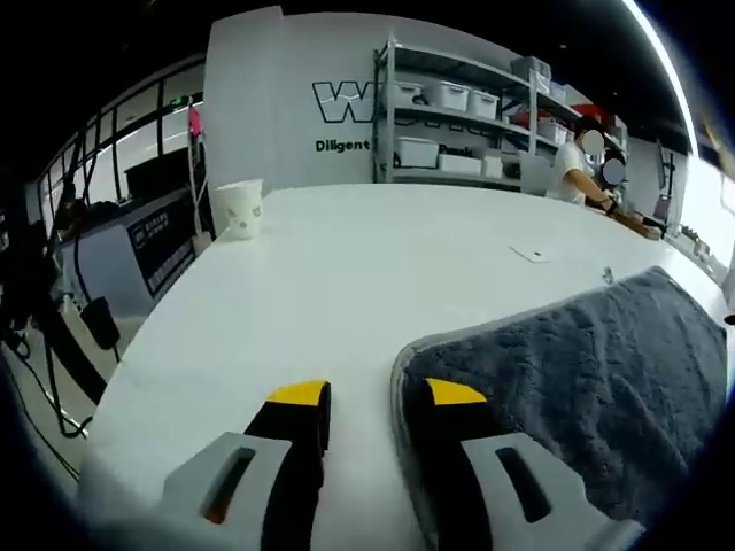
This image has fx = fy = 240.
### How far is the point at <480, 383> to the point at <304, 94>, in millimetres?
It comes to 2561mm.

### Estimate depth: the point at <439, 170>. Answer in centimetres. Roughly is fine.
Depth: 197cm.

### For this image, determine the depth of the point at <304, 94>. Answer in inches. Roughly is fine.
71in or so.

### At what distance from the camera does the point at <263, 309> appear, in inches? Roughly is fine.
Estimated at 7in.

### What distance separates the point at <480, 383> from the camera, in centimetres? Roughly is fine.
It's about 12cm away.

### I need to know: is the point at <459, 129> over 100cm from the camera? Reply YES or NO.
YES

